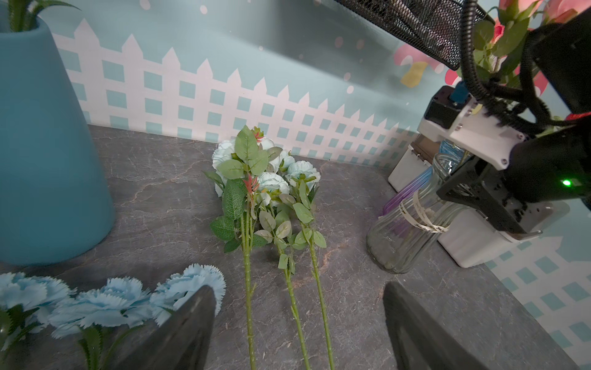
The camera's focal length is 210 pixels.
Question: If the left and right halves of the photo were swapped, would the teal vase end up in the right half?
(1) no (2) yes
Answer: 2

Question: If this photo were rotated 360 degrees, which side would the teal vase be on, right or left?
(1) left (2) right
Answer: 1

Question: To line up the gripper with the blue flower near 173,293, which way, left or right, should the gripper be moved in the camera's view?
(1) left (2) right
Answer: 1

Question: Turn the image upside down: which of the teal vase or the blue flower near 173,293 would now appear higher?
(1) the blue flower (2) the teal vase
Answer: 1

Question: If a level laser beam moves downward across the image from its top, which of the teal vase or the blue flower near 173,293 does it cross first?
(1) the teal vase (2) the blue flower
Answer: 1

